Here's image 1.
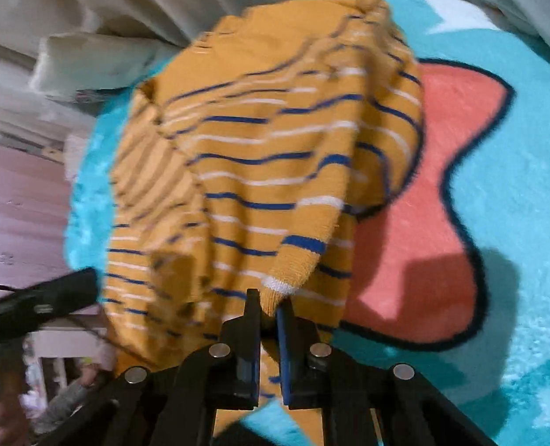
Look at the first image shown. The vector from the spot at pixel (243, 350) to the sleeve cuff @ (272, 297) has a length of 4 cm.
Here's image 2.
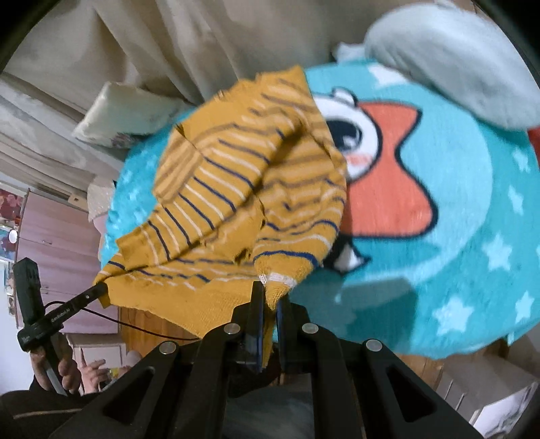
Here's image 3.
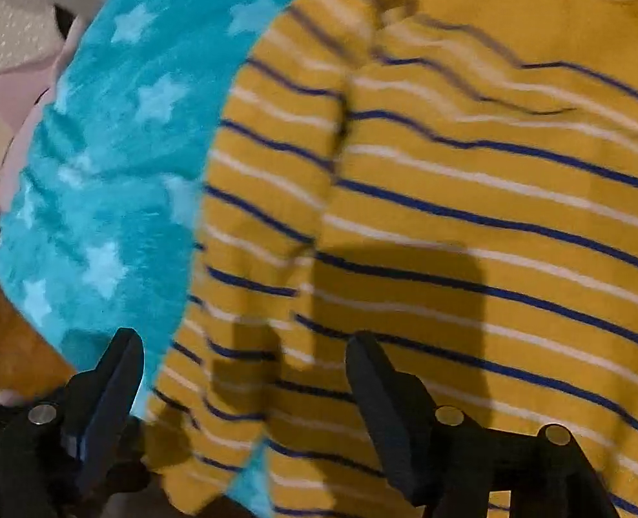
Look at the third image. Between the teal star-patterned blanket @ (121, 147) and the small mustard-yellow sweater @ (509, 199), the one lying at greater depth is the teal star-patterned blanket.
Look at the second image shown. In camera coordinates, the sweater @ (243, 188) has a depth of 30 cm.
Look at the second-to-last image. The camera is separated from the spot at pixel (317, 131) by 27 cm.
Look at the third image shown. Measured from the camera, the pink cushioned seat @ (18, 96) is 81 cm away.
